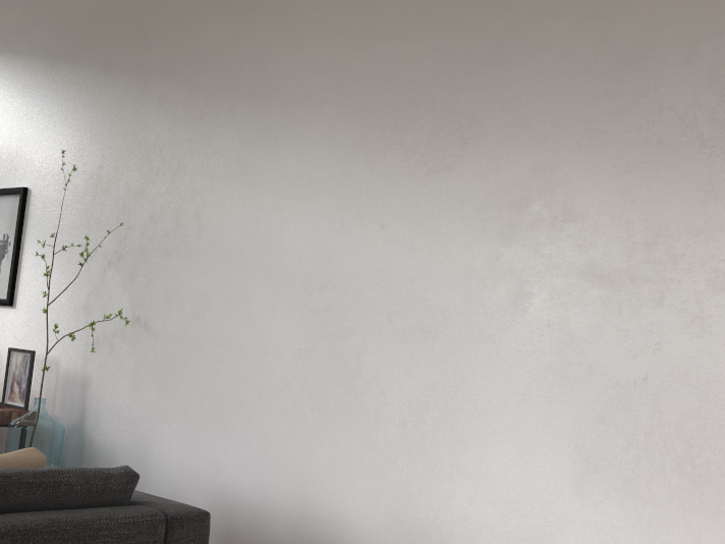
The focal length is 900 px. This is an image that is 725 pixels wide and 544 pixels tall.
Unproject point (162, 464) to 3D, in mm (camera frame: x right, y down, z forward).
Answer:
(-1105, 1061, 4972)

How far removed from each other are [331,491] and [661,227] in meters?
1.92

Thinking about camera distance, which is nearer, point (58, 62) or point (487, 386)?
point (487, 386)

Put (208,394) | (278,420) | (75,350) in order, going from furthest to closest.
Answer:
(75,350) > (208,394) > (278,420)

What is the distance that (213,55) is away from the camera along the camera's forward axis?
5.20m

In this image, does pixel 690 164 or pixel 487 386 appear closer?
pixel 690 164

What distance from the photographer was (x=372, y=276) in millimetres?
4219

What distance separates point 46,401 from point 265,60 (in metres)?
2.60

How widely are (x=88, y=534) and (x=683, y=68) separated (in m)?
2.70

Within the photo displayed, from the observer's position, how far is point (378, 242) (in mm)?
4224

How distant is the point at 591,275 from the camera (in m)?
3.51

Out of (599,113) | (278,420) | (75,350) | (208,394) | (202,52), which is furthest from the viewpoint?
(75,350)

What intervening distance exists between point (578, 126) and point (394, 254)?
3.33ft

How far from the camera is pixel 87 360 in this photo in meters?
5.56

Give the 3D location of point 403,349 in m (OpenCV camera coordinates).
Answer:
(0.19, 0.35, 4.04)

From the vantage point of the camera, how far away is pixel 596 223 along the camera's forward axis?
353 centimetres

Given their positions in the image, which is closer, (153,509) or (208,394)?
(153,509)

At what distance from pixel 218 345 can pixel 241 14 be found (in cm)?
183

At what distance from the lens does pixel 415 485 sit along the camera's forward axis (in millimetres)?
3882

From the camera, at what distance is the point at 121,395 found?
5289mm

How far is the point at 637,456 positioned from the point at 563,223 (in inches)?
38.1

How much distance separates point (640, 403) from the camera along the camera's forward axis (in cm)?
330

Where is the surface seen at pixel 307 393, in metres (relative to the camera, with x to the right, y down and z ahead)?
(-0.27, 0.59, 4.37)
